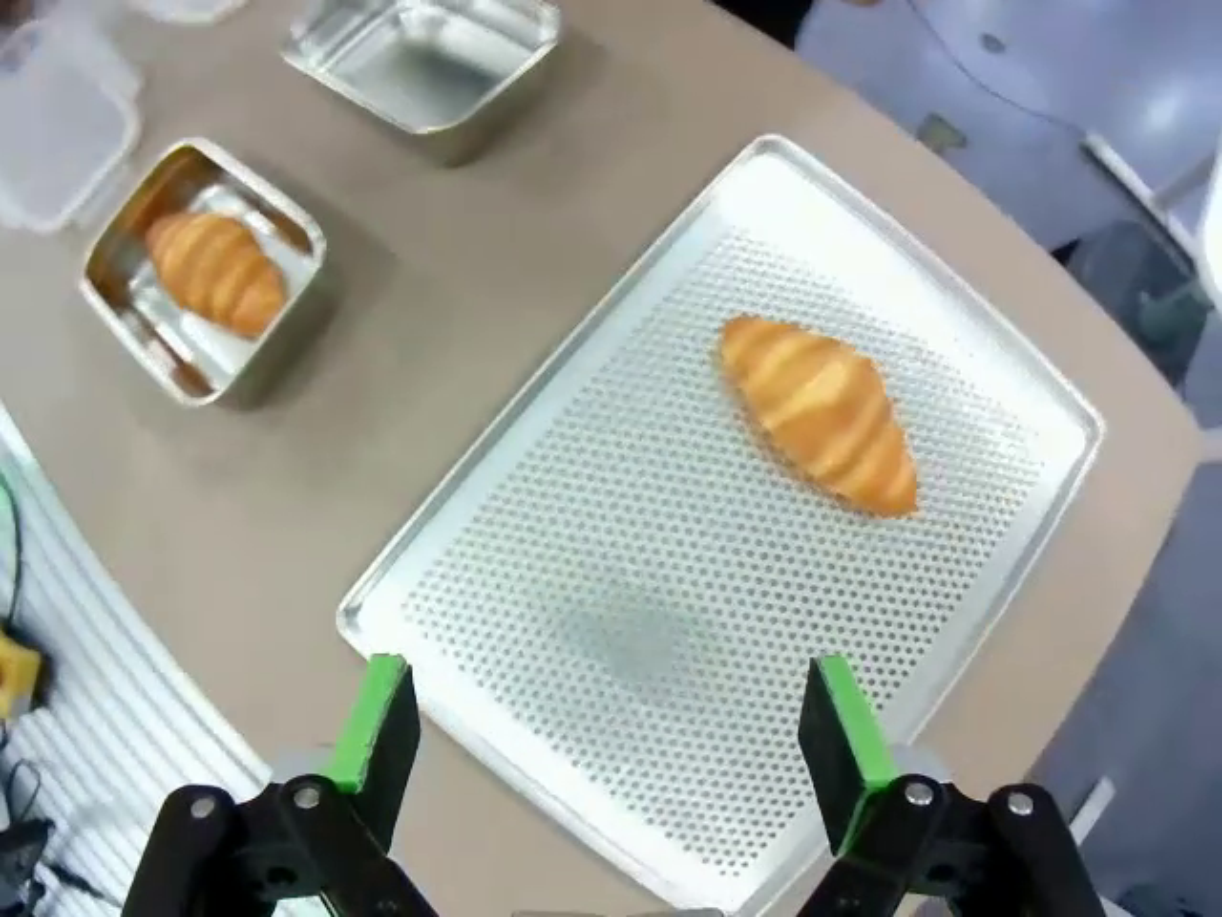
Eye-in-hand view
> After setting the jaws for the container at (x=197, y=362) and then reaching for the perforated metal tray at (x=608, y=600), is the jaw gap too wide or too narrow? Answer in JSON.
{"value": "too narrow"}
> In the sentence 'the container at (x=197, y=362) is ___ than the perforated metal tray at (x=608, y=600)', which word makes the sentence false, smaller or bigger? Answer in JSON.
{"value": "bigger"}
> Suppose the planner mirrors the frame horizontally. Which side, left or right, holds the container at (x=197, y=362)? Answer in JSON.
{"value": "right"}
> If one sentence says the container at (x=197, y=362) is not left of centre and another says the container at (x=197, y=362) is not right of centre, which sentence is wrong, the second or the first? Answer in JSON.
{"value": "the first"}
